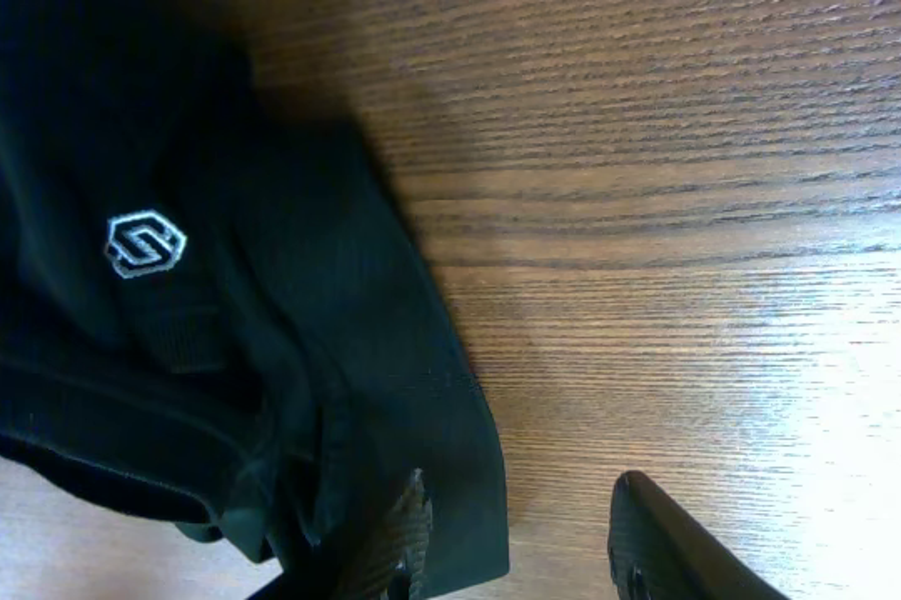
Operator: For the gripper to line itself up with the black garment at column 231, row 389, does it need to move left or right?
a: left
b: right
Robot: a: left
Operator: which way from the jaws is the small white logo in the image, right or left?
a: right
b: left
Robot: b: left
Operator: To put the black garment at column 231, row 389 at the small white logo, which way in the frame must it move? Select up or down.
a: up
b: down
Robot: a: up
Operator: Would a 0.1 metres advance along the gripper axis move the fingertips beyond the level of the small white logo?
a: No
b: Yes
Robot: b: Yes
